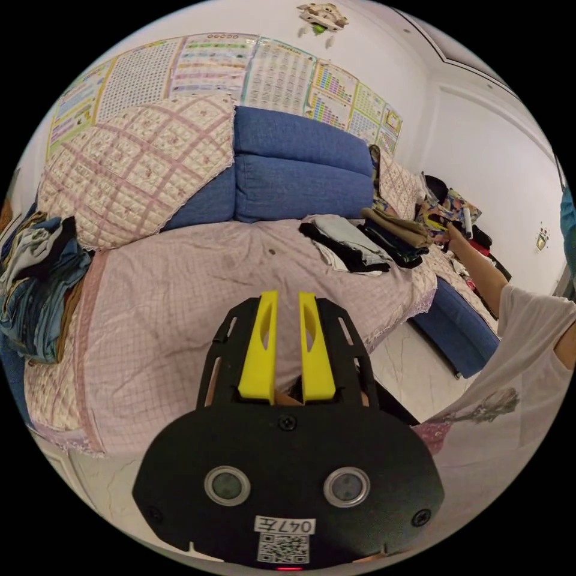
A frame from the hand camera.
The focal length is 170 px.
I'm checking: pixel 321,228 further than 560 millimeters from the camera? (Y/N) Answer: Y
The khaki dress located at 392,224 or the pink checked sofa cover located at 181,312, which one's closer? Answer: the pink checked sofa cover
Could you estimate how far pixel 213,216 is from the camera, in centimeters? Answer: about 106.6 centimeters
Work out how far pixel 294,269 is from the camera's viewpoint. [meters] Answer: about 0.920 meters
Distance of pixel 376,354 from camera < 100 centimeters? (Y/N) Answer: N
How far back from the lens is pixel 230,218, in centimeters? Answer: about 118.3 centimeters
